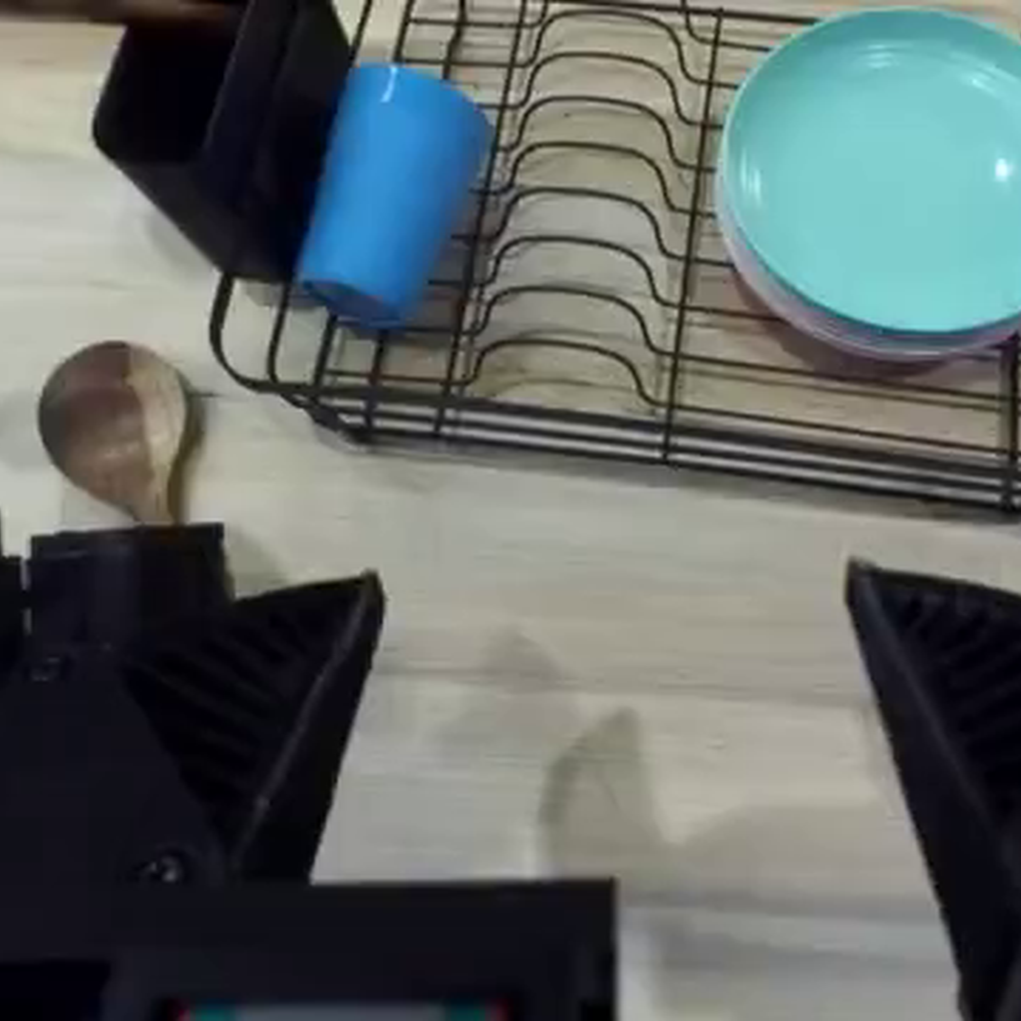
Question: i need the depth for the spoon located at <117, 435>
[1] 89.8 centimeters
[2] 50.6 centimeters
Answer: 2

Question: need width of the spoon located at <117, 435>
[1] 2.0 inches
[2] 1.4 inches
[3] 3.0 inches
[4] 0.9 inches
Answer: 3

